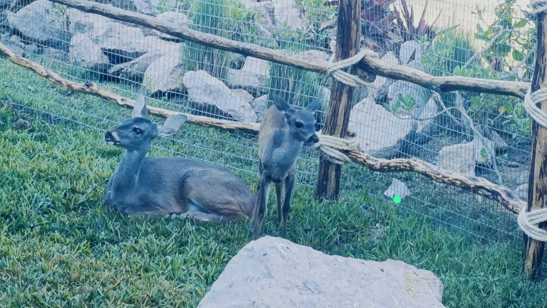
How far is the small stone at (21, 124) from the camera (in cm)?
717.6
